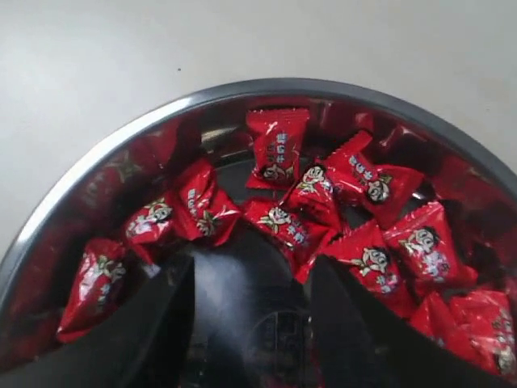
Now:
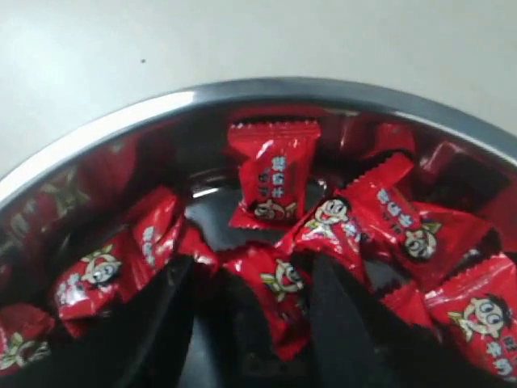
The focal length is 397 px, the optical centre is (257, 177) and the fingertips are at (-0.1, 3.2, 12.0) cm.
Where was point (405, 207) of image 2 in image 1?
[367, 166]
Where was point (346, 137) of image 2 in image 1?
[326, 120]
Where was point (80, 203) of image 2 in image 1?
[135, 173]
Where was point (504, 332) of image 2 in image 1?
[433, 248]
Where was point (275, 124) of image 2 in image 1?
[278, 110]
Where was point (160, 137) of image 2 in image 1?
[194, 122]
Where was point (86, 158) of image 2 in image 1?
[136, 142]
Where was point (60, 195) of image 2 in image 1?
[121, 167]
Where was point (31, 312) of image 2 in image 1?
[108, 244]
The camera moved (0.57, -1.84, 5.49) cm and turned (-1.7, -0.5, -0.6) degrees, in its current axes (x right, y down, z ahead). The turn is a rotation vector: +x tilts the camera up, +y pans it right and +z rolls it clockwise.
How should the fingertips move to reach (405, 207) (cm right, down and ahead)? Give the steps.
Match in image 1: (367, 166)
Lens distortion: small
Without the rotation = (367, 166) rotated by (1.7, 0.5, 0.6) degrees = (371, 155)
Parallax in y = 155 - 207 = -52 px
Pixels from centre = 155 - 177 = -22 px
Depth = (focal length · move down - pixels from centre · move ahead) / parallax = (397 · (-1.84) - (-22) · 5.49) / (-52) = (-730.48 - (-120.78)) / (-52) = -609.7 / (-52) = 11.7 cm
Right of the camera = (x - centre x) · depth / focal length = (405 - 257) · 11.7 / 397 = 4.4 cm
Down from the camera = (y - centre y) · depth / focal length = (207 - 177) · 11.7 / 397 = 0.9 cm
From the fingertips = (right, down, depth) - fingertips = (4.4, 0.9, 11.7) - (-0.1, 3.2, 12.0) = (4.5, -2.3, -0.3) cm
Is that point where the fingertips would close? no
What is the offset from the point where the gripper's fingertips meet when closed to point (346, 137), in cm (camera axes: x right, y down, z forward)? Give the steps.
Match in image 1: (326, 120)
Lens distortion: small
Without the rotation = (326, 120) rotated by (1.7, 0.5, 0.6) degrees = (331, 109)
Parallax in y = 109 - 137 = -28 px
Pixels from centre = 109 - 177 = -68 px
Depth = (focal length · move down - pixels from centre · move ahead) / parallax = (397 · (-1.84) - (-68) · 5.49) / (-28) = (-730.48 - (-373.32)) / (-28) = -357.16 / (-28) = 12.8 cm
Right of the camera = (x - centre x) · depth / focal length = (346 - 257) · 12.8 / 397 = 2.9 cm
Down from the camera = (y - centre y) · depth / focal length = (137 - 177) · 12.8 / 397 = -1.3 cm
From the fingertips = (right, down, depth) - fingertips = (2.9, -1.3, 12.8) - (-0.1, 3.2, 12.0) = (3.0, -4.5, 0.8) cm
Is that point where the fingertips would close? no
